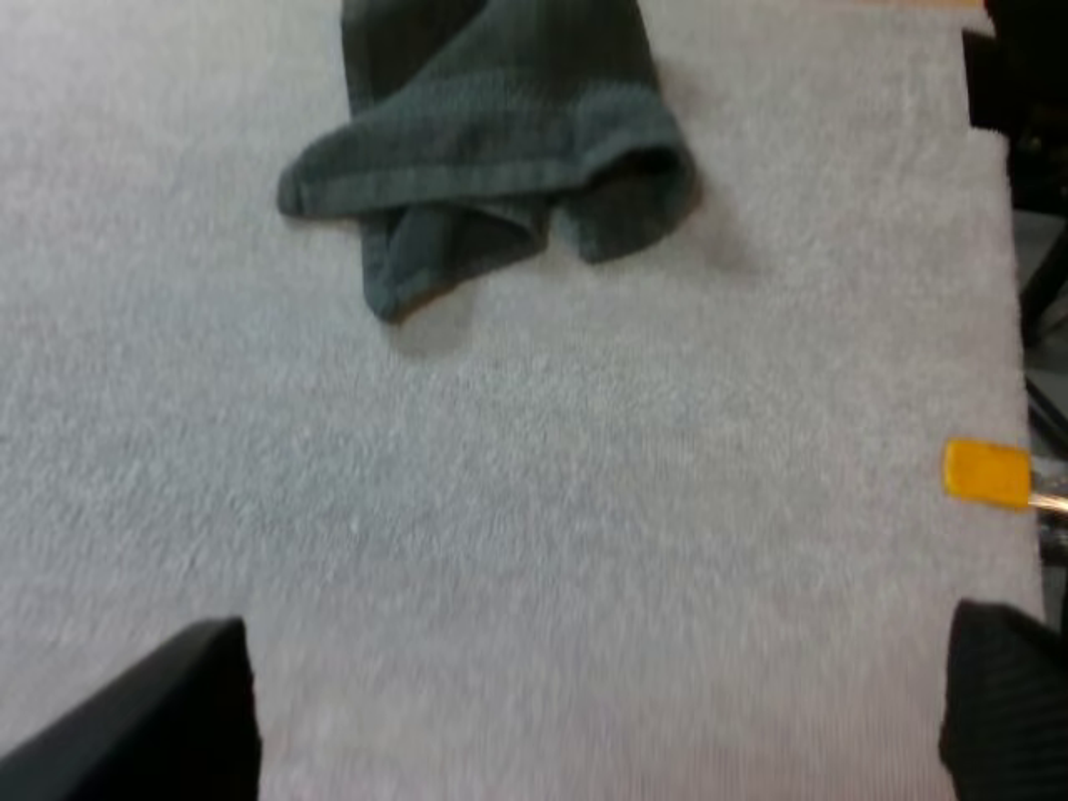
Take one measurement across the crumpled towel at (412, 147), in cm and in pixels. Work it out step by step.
Real size ≈ 19.7 cm
Edge pixels: (279, 185), (658, 79)
Size in pixels = √((658 - 279)² + (185 - 79)²) = 394 px
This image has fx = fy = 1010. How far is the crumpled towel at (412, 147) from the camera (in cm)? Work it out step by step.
Distance from the camera = focal length × real size / size in pixels = 1010 × 19.7 / 394 = 50.5 cm
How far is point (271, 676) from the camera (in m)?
0.391
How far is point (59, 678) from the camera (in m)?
0.390
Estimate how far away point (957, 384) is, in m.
0.454
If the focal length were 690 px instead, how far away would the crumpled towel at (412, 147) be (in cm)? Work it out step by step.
Distance from the camera = focal length × real size / size in pixels = 690 × 19.7 / 394 = 34.5 cm
